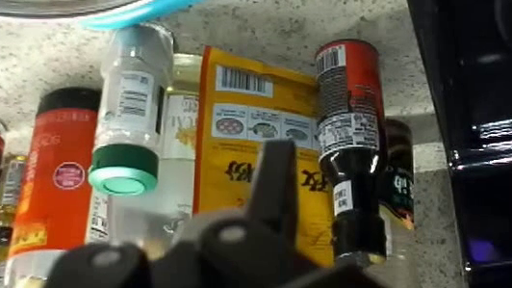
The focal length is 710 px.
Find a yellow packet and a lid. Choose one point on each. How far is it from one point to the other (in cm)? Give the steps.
Yellow packet: pixel (259, 96), depth ≈ 51.3 cm
Lid: pixel (121, 171), depth ≈ 42.1 cm
Difference across the image ≈ 8.2 cm
Depth difference = 51.3 − 42.1 = 9.2 cm
Total distance = √(difference across the image² + depth difference²) = √(8.2² + 9.2²) = 12.3 cm
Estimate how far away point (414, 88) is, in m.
0.577
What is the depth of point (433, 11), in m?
0.402
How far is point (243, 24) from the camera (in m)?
0.491
